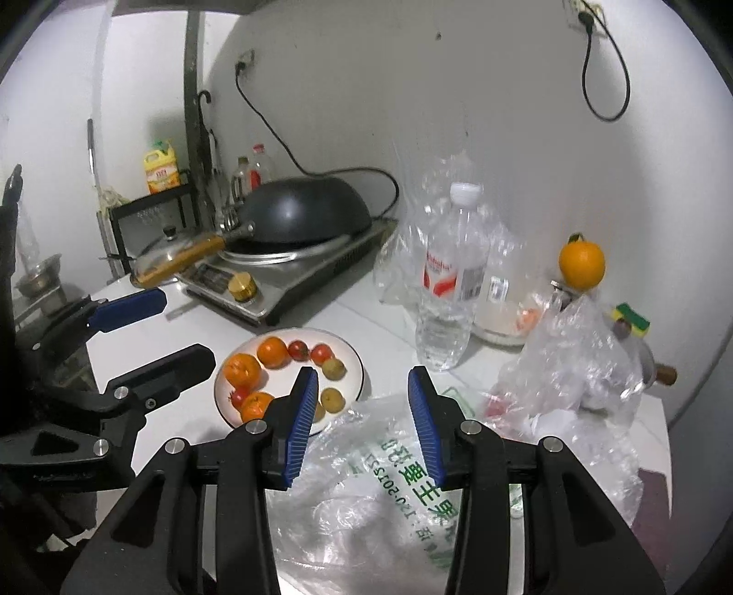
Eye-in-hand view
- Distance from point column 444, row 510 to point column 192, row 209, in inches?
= 50.4
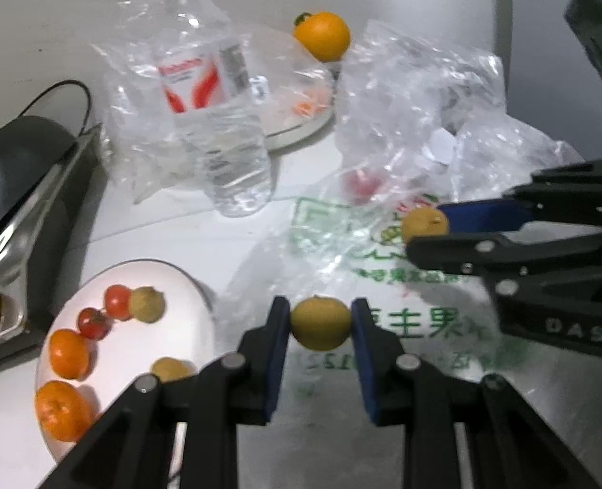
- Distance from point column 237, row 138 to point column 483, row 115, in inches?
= 7.7
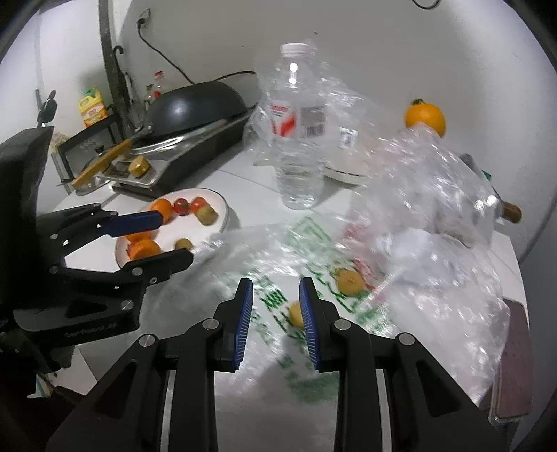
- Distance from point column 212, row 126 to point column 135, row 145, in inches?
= 7.9
